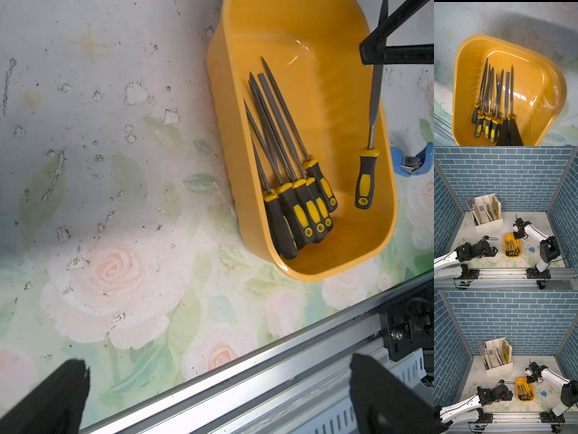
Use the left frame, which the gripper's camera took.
Q1. how much to move the arm left or right and up or down so it lines up with the storage box at (293, 18)
A1. Right by 7.4 cm, then up by 11.5 cm.

Q2. how far forward must the claw go to be level with the storage box at (293, 18)
A2. 25.9 cm.

